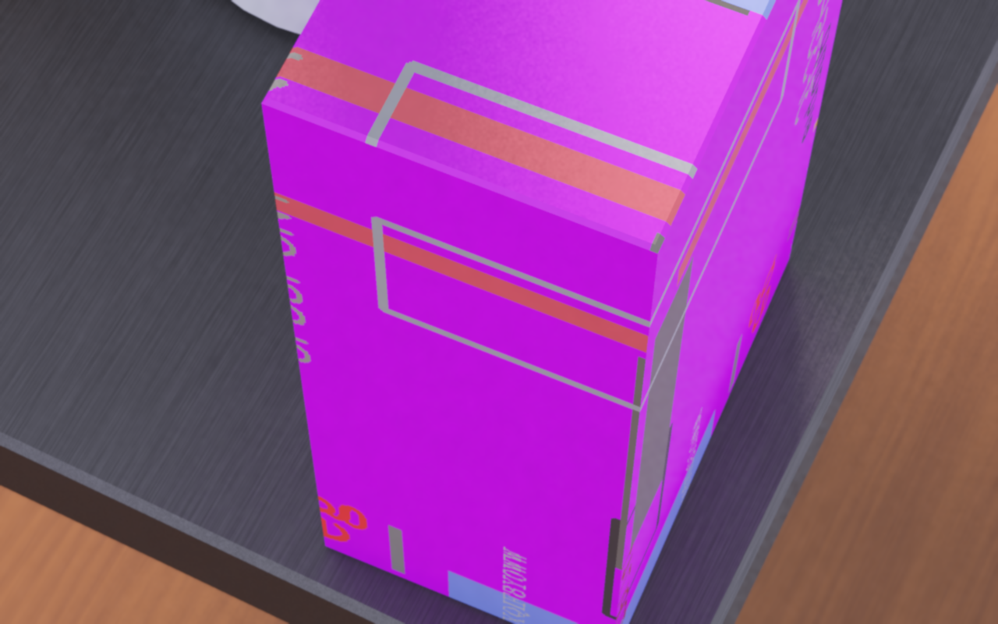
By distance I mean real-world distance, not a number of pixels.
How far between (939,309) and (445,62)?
4.038 feet

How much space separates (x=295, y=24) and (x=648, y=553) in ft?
0.503

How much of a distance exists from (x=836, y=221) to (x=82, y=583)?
0.998 metres

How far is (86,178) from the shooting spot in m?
0.591

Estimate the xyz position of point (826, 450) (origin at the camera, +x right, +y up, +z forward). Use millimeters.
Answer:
(191, -80, 1558)

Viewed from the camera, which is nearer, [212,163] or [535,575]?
[535,575]

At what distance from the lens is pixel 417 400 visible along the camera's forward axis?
1.533 ft

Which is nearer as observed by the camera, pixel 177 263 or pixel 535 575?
pixel 535 575

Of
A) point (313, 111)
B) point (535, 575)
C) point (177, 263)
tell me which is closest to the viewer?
point (313, 111)

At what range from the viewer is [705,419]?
53.7cm

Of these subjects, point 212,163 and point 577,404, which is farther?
point 212,163

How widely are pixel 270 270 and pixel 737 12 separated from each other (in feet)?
0.652

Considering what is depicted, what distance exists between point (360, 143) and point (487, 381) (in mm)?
67

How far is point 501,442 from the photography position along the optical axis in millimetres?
467

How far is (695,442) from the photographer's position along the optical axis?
535mm

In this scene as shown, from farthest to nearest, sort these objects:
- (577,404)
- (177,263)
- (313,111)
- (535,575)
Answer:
1. (177,263)
2. (535,575)
3. (577,404)
4. (313,111)

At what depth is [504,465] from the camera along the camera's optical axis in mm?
475

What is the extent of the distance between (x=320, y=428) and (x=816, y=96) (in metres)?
0.114

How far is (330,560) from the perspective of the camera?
0.549 m

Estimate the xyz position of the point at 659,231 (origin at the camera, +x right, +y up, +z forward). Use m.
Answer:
(0.023, 0.012, 0.387)

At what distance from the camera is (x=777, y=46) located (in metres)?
0.429

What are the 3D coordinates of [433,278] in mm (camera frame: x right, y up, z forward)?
(-10, 5, 424)

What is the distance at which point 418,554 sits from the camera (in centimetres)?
53.1
